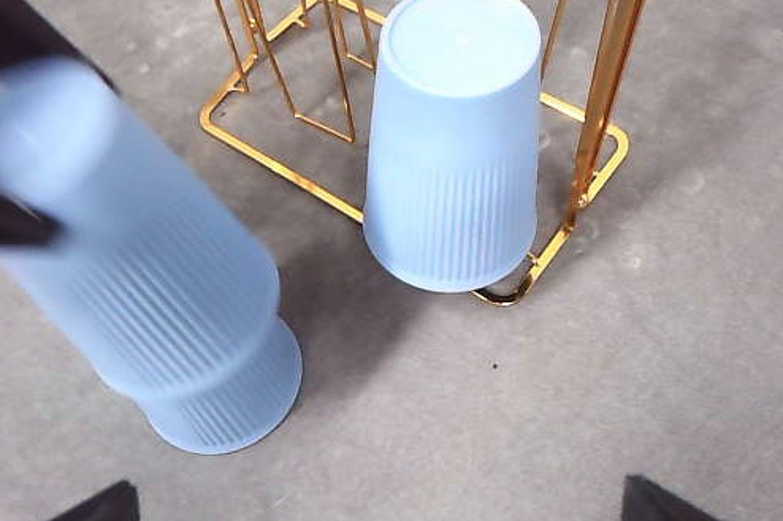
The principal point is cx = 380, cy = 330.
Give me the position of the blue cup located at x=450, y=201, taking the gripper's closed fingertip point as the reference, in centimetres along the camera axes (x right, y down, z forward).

[2.4, -7.5, 13.1]

